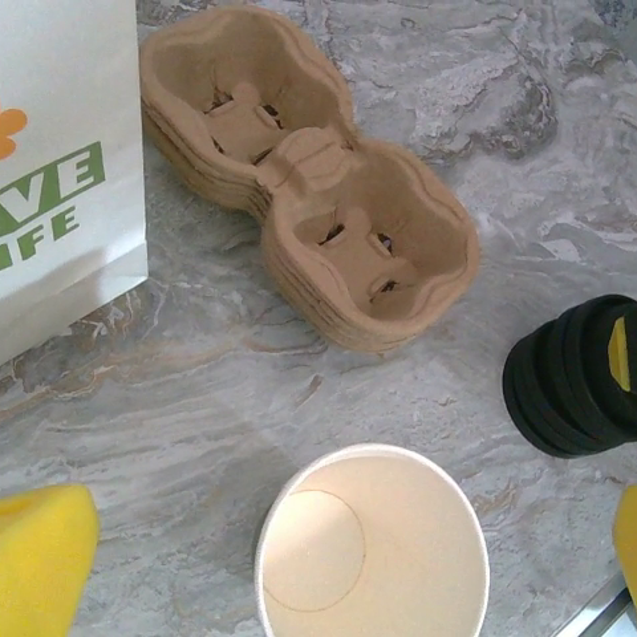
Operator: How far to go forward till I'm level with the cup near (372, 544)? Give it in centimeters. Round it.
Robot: 13 cm
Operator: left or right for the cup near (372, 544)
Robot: right
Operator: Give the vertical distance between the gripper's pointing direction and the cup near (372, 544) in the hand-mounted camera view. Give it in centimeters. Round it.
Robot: down by 16 cm
